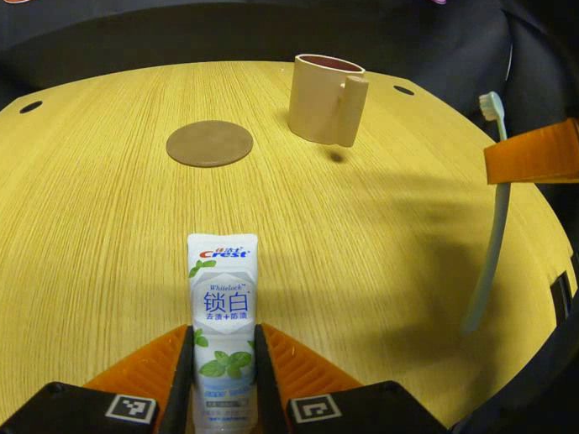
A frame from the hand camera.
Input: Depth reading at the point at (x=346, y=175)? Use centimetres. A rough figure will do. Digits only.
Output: 26
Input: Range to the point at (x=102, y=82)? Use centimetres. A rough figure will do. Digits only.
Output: 37
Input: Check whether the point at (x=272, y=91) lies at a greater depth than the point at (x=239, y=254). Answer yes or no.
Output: Yes
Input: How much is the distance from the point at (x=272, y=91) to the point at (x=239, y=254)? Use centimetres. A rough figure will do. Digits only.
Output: 34
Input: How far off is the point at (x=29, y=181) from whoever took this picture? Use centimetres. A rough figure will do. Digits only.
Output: 18
